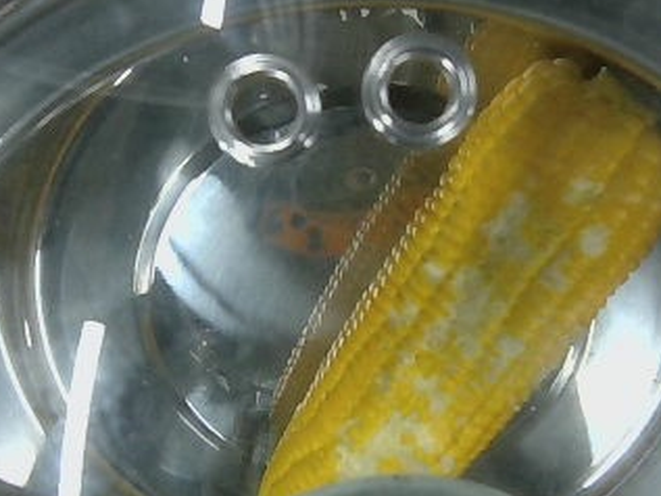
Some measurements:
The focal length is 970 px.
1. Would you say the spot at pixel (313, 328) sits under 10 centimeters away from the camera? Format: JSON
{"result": false}
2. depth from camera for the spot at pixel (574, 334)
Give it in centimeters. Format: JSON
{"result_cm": 23.4}
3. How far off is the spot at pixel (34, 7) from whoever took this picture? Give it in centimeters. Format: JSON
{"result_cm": 16.9}
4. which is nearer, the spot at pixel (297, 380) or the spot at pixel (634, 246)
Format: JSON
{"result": "spot at pixel (634, 246)"}
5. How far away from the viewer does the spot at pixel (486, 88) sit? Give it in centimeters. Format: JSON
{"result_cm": 23.9}
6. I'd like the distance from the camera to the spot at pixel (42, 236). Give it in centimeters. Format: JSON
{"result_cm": 26.1}
